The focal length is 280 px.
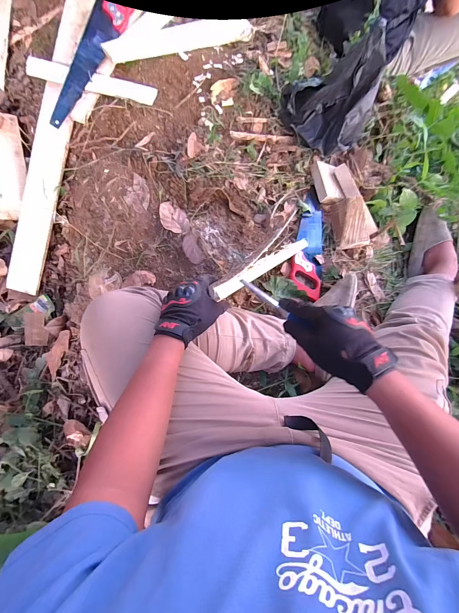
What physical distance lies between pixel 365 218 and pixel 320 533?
0.80 meters

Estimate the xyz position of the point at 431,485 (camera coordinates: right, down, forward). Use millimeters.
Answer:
(244, 216, 339)

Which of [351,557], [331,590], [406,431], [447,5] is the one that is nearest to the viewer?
[331,590]

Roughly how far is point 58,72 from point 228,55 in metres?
0.52

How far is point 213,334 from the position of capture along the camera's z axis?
55.2cm

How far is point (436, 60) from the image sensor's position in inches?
45.92

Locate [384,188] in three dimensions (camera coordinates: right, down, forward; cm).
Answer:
(48.4, -37.0, 87.7)

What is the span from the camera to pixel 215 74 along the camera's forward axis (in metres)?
0.87

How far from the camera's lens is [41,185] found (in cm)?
76.8

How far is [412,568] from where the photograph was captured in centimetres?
21.5

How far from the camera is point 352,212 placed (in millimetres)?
821

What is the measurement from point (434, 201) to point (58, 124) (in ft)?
3.80

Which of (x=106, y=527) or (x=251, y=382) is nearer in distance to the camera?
(x=106, y=527)

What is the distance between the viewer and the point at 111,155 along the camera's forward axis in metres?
0.77

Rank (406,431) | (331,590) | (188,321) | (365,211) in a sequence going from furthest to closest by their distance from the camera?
1. (365,211)
2. (188,321)
3. (406,431)
4. (331,590)

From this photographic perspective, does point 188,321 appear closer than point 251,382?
Yes

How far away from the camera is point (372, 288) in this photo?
0.81 metres

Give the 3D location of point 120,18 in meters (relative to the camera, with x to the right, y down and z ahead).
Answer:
(-0.316, -0.831, 0.812)

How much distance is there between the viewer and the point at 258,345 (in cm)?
60.7

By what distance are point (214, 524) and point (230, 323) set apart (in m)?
0.37

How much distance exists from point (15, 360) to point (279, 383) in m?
0.67

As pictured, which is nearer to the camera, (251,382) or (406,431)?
(406,431)
